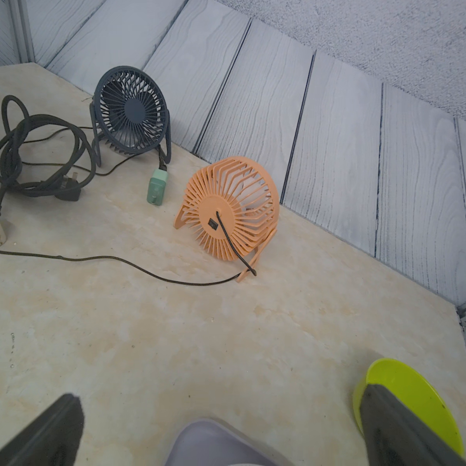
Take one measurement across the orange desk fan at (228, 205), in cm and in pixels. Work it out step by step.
Physical span ≈ 13.6 cm
Opposite edges: (193, 175), (269, 241)
Apparent span = √((269 − 193)² + (241 − 175)²) = 101 px
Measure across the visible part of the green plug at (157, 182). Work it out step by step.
Physical span ≈ 5.5 cm
Opposite edges: (153, 203), (161, 169)
Apparent span = √((161 − 153)² + (203 − 169)²) = 35 px
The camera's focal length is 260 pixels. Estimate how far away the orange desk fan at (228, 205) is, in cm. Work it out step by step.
Distance from the camera = focal length × physical span / apparent span = 260 × 13.6 / 101 = 35.0 cm
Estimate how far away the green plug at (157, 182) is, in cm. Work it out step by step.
Distance from the camera = focal length × physical span / apparent span = 260 × 5.5 / 35 = 40.9 cm
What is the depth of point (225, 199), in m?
0.346
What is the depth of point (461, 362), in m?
0.420
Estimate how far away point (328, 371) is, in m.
0.343
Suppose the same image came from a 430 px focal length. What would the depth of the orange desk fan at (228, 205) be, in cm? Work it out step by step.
Distance from the camera = focal length × physical span / apparent span = 430 × 13.6 / 101 = 57.9 cm
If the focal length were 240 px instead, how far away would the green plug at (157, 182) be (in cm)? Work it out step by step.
Distance from the camera = focal length × physical span / apparent span = 240 × 5.5 / 35 = 37.7 cm
